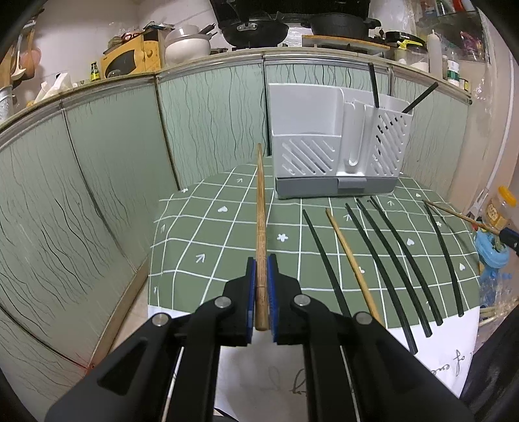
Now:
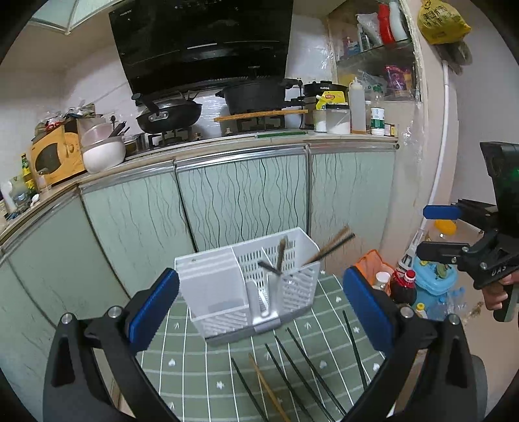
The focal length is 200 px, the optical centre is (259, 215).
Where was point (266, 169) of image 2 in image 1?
[351, 77]
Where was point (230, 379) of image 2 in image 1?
[298, 233]
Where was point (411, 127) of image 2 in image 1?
[482, 84]
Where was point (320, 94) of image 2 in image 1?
[401, 41]
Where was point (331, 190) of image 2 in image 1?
hidden
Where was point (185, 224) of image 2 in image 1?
[264, 116]
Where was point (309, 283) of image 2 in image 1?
[401, 142]
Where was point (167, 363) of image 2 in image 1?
[216, 209]
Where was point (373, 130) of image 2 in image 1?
[449, 80]
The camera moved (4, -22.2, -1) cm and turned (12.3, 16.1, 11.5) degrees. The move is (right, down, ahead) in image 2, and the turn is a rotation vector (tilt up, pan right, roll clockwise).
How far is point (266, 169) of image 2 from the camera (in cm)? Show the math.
In image 1: (351, 77)
Lens distortion: too large to triangulate
Depth by eye ≈ 65.4 cm
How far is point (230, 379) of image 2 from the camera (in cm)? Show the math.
In image 1: (298, 233)
Lens distortion: too large to triangulate
Depth by eye ≈ 26.9 cm
